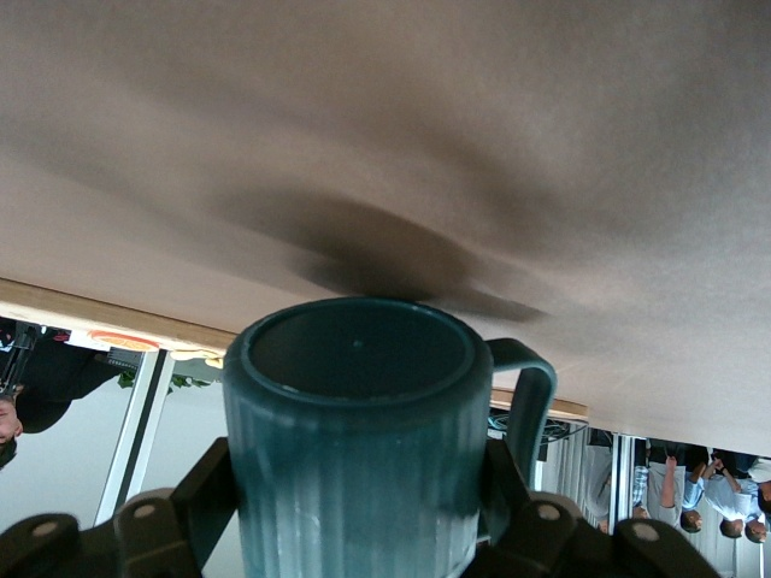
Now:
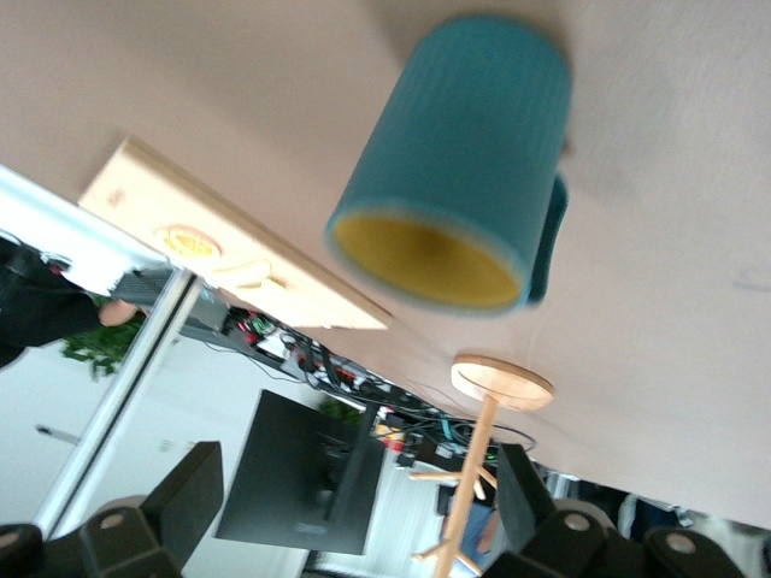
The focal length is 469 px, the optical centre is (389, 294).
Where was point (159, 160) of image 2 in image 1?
[21, 287]
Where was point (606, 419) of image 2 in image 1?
[661, 422]
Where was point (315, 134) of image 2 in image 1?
[134, 265]
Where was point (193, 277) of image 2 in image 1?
[165, 348]
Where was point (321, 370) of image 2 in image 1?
hidden
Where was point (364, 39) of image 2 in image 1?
[52, 181]
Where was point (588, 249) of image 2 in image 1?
[573, 345]
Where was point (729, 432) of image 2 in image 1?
out of view
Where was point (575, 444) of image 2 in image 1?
[632, 427]
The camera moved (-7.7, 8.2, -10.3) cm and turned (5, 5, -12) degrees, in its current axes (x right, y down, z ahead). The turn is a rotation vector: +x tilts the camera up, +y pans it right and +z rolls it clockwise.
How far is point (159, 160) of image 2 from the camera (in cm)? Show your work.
Same point in image 1: (21, 287)
Lens distortion: small
Corrected for the turn = (21, 287) rotated by (-5, -5, 12) degrees = (-42, 242)
Shift in x = -42 − 159 = -201 px
Pixels from centre = -42 − 389 = -431 px
Depth = (focal length × move right − pixels from centre × move ahead) / shift = (469 × (-7.7) − (-431) × (-10.3)) / (-201) = (-3611.3 − 4439.3) / (-201) = -8050.6 / (-201) = 40.1 cm
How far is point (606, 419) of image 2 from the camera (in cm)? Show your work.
Same point in image 1: (661, 422)
Lens distortion: small
Corrected for the turn = (661, 422) rotated by (-5, -5, 12) degrees = (581, 510)
Shift in y = 510 − 419 = 91 px
Pixels from centre = 510 − 294 = 216 px
Depth = (focal length × move down − pixels from centre × move ahead) / shift = (469 × 8.2 − 216 × (-10.3)) / 91 = (3845.8 − (-2224.8)) / 91 = 6070.6 / 91 = 66.7 cm
